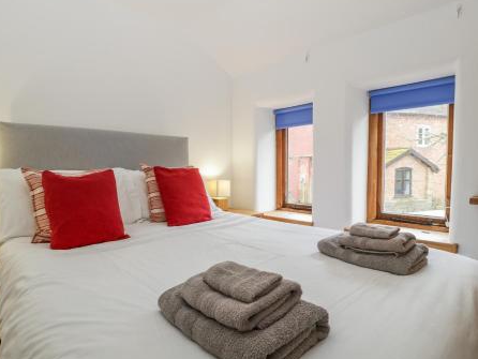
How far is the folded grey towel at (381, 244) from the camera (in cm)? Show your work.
Edge pixels: (337, 243), (417, 242)
Actual size ≈ 31.8 cm
Apparent size = √((417 − 337)² + (243 − 242)²) = 80 px
Focal length ≈ 300 px
Distance = focal length × actual size ÷ apparent size = 300 × 31.8 ÷ 80 = 119.2 cm
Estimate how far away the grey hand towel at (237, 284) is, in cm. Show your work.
Edge pixels: (202, 272), (271, 290)
Actual size ≈ 18.5 cm
Apparent size = √((271 − 202)² + (290 − 272)²) = 71 px
Distance = focal length × actual size ÷ apparent size = 300 × 18.5 ÷ 71 = 78.2 cm
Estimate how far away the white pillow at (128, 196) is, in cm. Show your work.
Edge pixels: (124, 168), (133, 223)
Actual size ≈ 38.6 cm
Apparent size = √((133 − 124)² + (223 − 168)²) = 56 px
Distance = focal length × actual size ÷ apparent size = 300 × 38.6 ÷ 56 = 206.8 cm
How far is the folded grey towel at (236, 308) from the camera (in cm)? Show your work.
Edge pixels: (180, 288), (301, 294)
Actual size ≈ 28.5 cm
Apparent size = √((301 − 180)² + (294 − 288)²) = 121 px
Distance = focal length × actual size ÷ apparent size = 300 × 28.5 ÷ 121 = 70.7 cm
